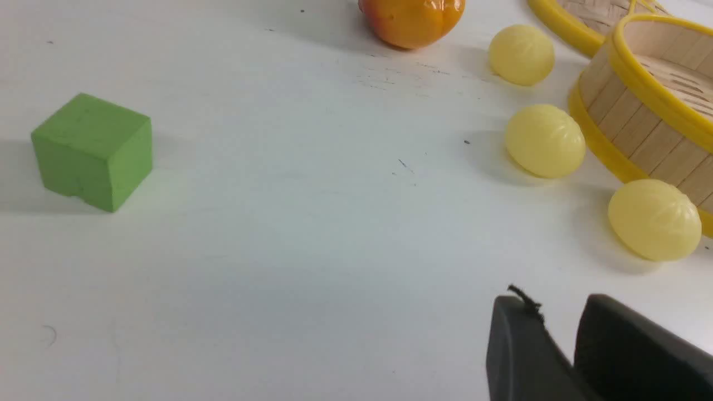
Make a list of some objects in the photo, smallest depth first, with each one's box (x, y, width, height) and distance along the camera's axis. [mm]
green block: [32, 94, 120, 118]; 210 mm
yellow potato: [608, 179, 93, 82]; 295 mm
yellow potato: [505, 105, 81, 73]; 323 mm
yellow wooden basket: [569, 14, 144, 223]; 349 mm
yellow potato: [489, 25, 66, 61]; 403 mm

